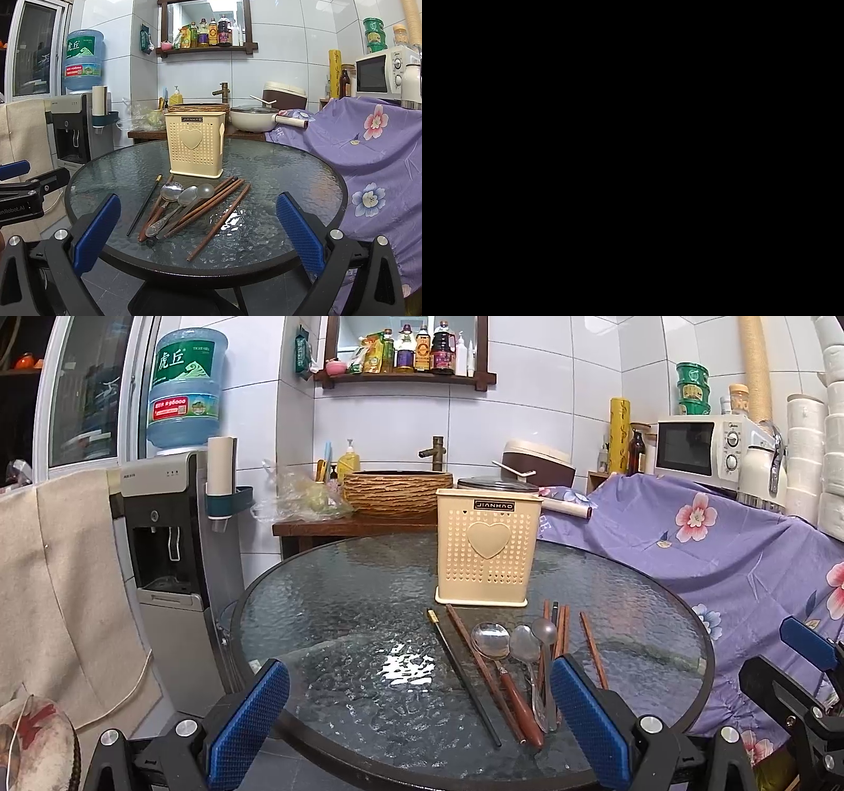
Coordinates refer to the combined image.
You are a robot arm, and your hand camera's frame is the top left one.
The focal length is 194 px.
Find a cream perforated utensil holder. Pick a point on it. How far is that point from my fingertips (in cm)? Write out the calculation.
Where the fingertips would meet: at (199, 191), depth ≈ 12.9 cm
Cream perforated utensil holder: at (195, 146), depth ≈ 46.2 cm
Ahead = object depth − fingertip depth = 46.2 − 12.9 = 33.3 cm
Right of the fingertips ≈ -0.5 cm
Down from the fingertips ≈ -1.5 cm
Total distance = √(ahead² + right² + down²) = √(33.3² + (-0.5)² + (-1.5)²) = 33.3 cm
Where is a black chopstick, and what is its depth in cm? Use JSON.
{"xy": [144, 205], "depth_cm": 34.3}
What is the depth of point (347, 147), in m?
0.64
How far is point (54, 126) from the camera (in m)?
1.00
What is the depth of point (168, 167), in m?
0.55
